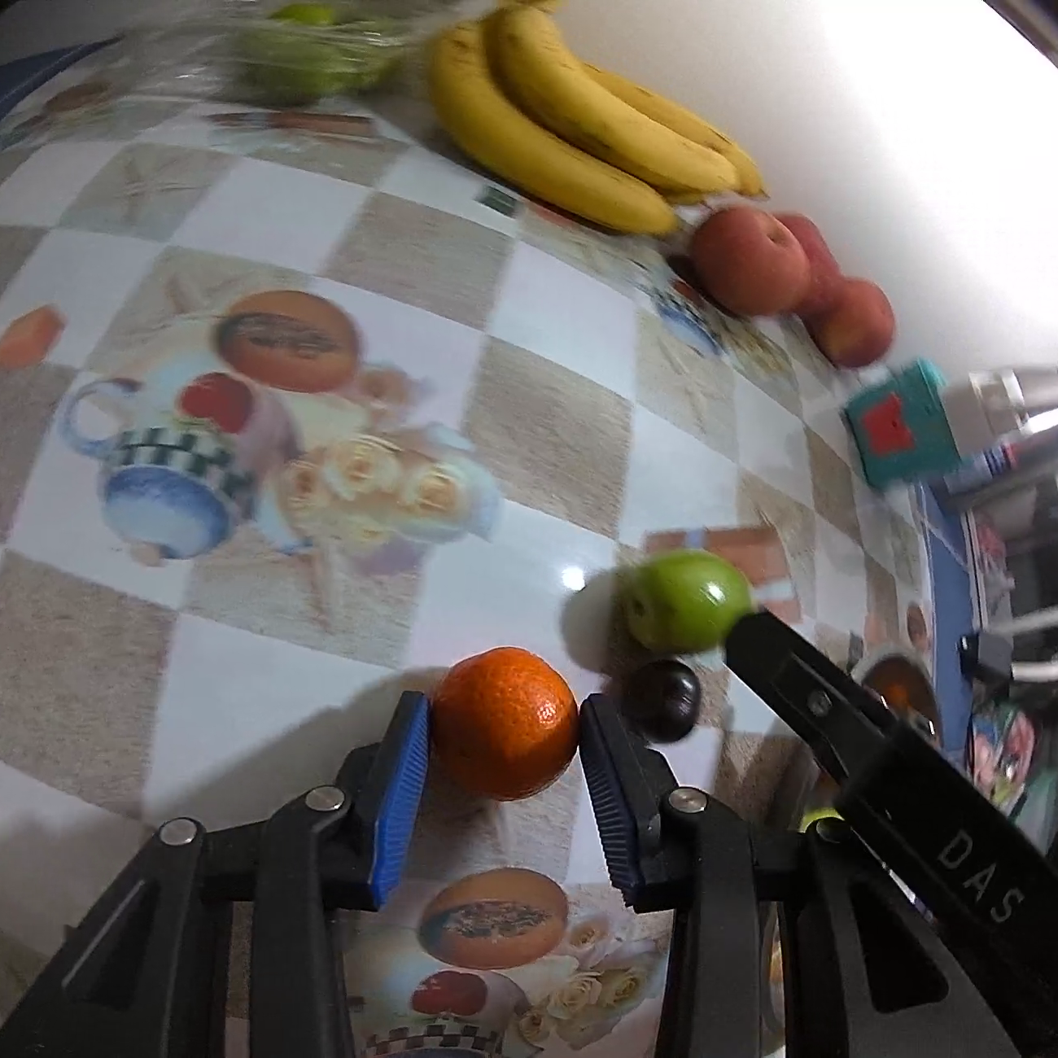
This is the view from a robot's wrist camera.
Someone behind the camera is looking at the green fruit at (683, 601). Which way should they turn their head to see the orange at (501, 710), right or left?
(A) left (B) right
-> A
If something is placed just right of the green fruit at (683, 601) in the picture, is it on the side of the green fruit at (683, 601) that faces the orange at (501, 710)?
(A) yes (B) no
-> B
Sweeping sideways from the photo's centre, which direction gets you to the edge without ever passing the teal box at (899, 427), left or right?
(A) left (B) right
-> A
